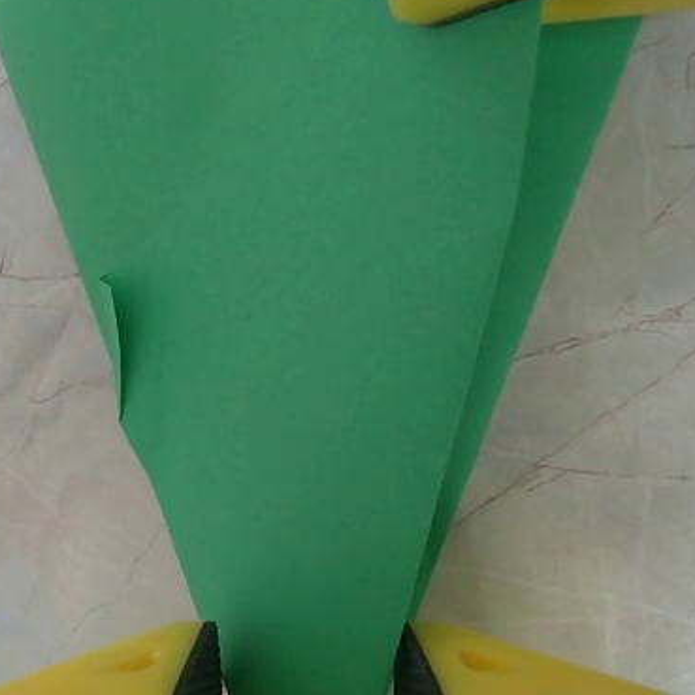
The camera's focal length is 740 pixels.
Prompt: how much do we shift the wrist sideways to center the fingers on the green paper near x=283, y=166
Response: left 0.3 centimetres

Prompt: Tool tip moves 1.5 centimetres along its heading. Still short of the green paper near x=283, y=166 afterwards? Reply YES or NO.
Response: YES

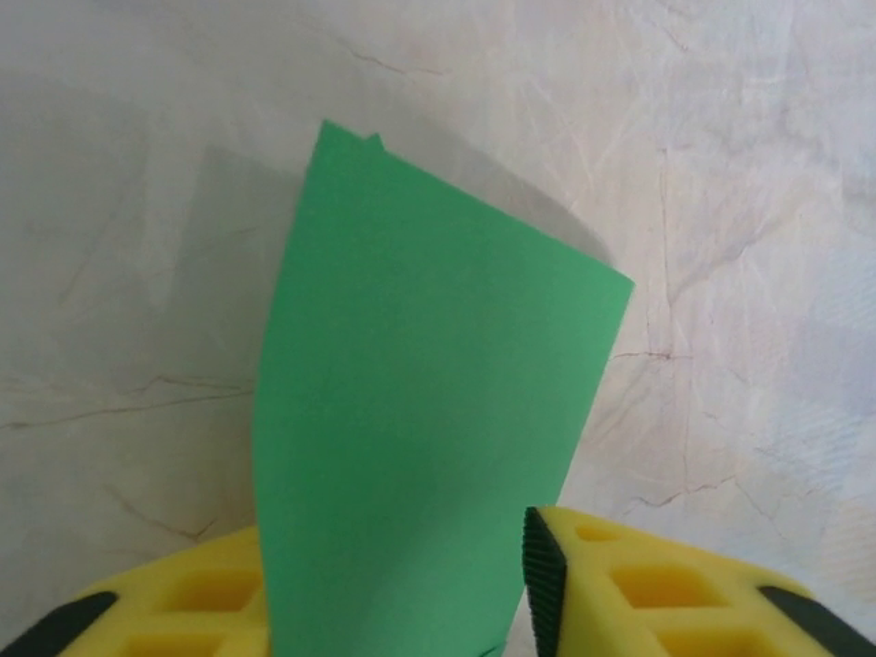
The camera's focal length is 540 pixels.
Prompt: how much do we shift the wrist sideways to center the fingers on the green paper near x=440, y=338
Response: right 0.1 centimetres

Prompt: Tool tip moves 3.4 centimetres along its heading. Still short of the green paper afterwards? Reply YES or NO.
Response: NO

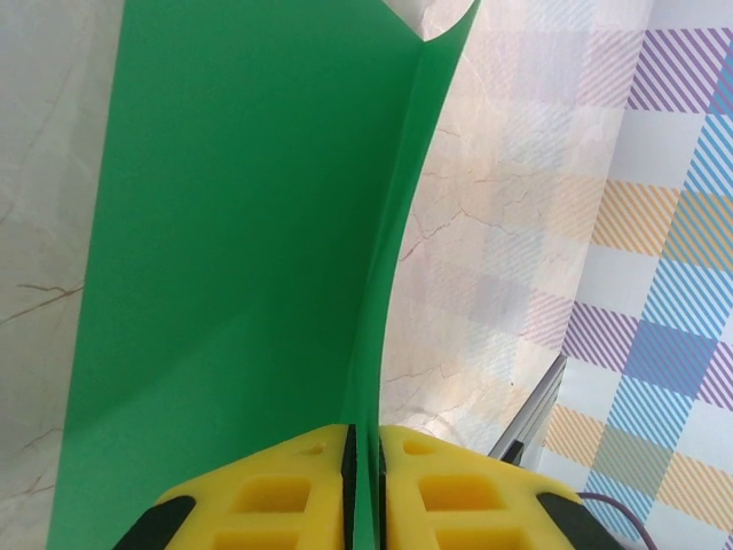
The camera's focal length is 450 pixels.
Prompt: how much do we shift the wrist sideways to center the fingers on the green sheet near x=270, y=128
Response: left 2.2 centimetres

Prompt: Tool tip moves 2.1 centimetres along its heading. Still short of the green sheet afterwards? Reply YES or NO.
Response: YES

